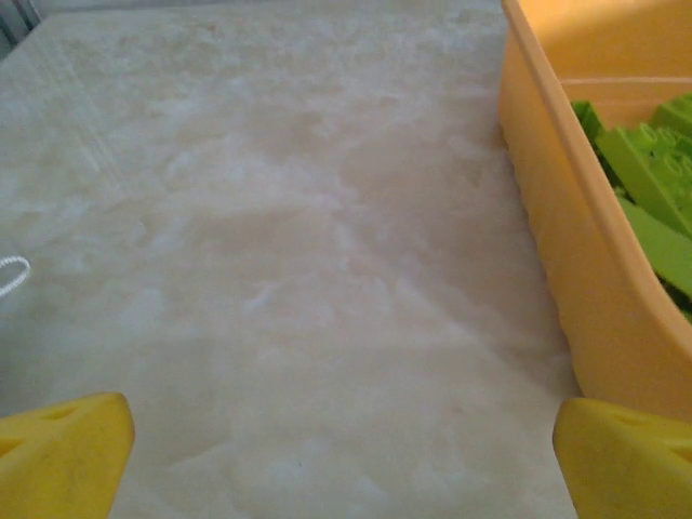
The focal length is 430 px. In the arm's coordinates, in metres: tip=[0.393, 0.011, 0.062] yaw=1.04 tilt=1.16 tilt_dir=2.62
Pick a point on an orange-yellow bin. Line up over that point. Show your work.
Orange-yellow bin: pixel (616, 54)
Spot straight below the gripper: (346, 476)
Offset right in the image ≈ 0.152 m
Offset up in the image ≈ 0.207 m
Image right, in the arm's axes = (cos(yaw), sin(yaw)) = (cos(1.04), sin(1.04)) = (0.506, 0.862)
Image up, in the arm's axes = (-sin(yaw), cos(yaw)) = (-0.862, 0.506)
Move = offset right × image right + offset up × image up = 0.152 × (0.506, 0.862) + 0.207 × (-0.862, 0.506) = (-0.102, 0.236) m
Target = tip + move = (0.393, 0.011) + (-0.102, 0.236) = (0.291, 0.247) m
Distance to move = √((-0.102)² + 0.236²) = 0.257 m
Lined up to begin with (within 0.02 m)? 0.257 ≥ 0.02, so no
